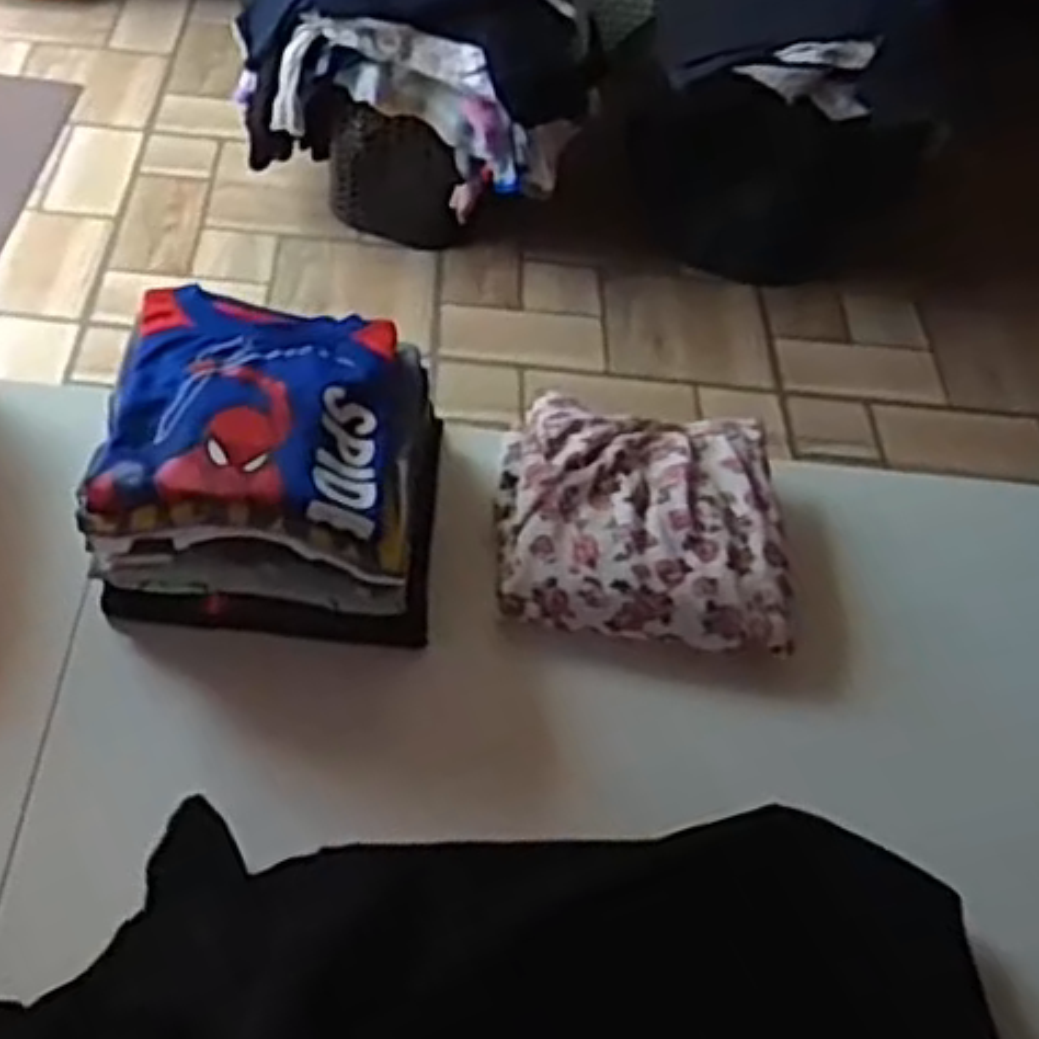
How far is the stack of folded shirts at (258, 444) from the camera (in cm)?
87.6
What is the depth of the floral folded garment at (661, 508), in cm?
92.1
